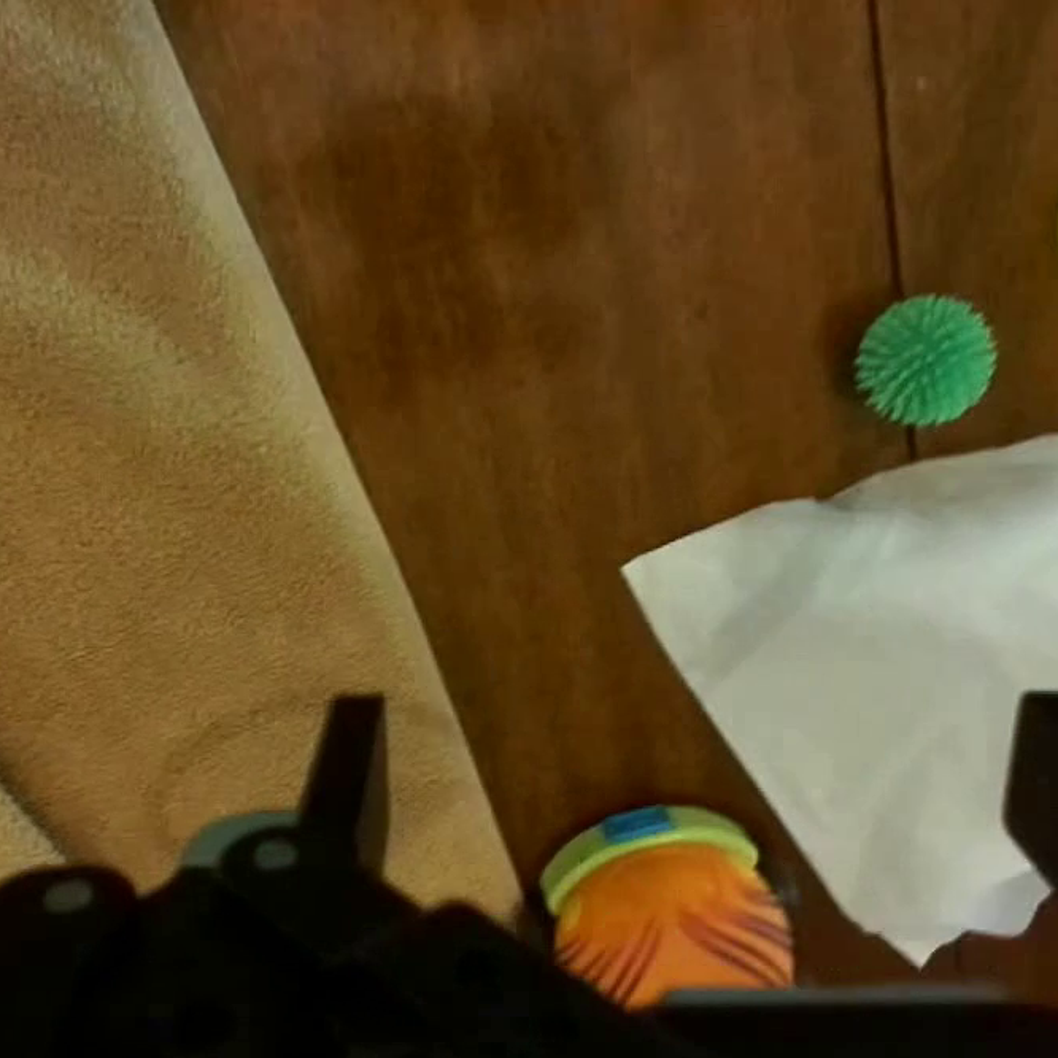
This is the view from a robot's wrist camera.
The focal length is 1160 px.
Question: To pick up the green ball at x=925, y=362, how wide is it across in centimeters?
Answer: Approximately 4.1 cm.

Question: what is distance of the green ball at x=925, y=362 to the camera
Give it in centimeters.
Answer: The depth is 34.3 cm.

Question: Please report the distance between the lens and the orange toy vehicle at x=668, y=930. Give it in centimeters.
Answer: Approximately 36.3 cm.

Question: Along the viewing direction, how far away is the dark wooden table at x=480, y=316 in centimeters?
Answer: Depth: 35.2 cm.

Question: Say the depth of the white sheet at x=941, y=620. Give it in centimeters.
Answer: The white sheet at x=941, y=620 sits about 37.7 cm away.

